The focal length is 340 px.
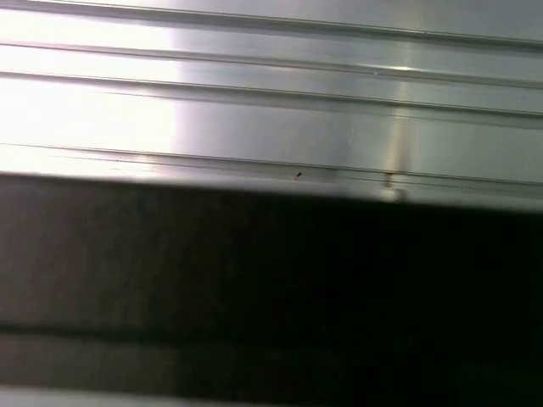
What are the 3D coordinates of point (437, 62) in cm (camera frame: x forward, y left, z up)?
(19.2, -9.6, 8.4)

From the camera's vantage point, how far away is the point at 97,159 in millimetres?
199

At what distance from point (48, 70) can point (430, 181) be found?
234 millimetres

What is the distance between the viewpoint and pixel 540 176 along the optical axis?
200 mm

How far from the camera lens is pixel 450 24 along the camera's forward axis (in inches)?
7.37

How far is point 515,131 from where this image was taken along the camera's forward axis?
0.201 meters

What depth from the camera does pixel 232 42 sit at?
0.623 feet

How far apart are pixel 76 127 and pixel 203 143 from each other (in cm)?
7.5

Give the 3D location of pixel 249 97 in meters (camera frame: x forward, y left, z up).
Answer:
(0.197, 0.012, 0.065)

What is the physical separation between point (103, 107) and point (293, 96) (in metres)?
0.113

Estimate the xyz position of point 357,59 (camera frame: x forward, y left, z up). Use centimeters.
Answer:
(19.3, -5.0, 8.6)

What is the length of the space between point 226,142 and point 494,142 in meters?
0.161

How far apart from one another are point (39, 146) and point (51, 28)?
6.7 cm

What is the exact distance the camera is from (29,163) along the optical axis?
0.648 ft

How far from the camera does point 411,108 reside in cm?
19.9

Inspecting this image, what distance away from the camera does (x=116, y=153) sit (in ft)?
0.656

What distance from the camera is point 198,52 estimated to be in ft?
0.627

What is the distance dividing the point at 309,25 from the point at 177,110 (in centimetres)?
8.9
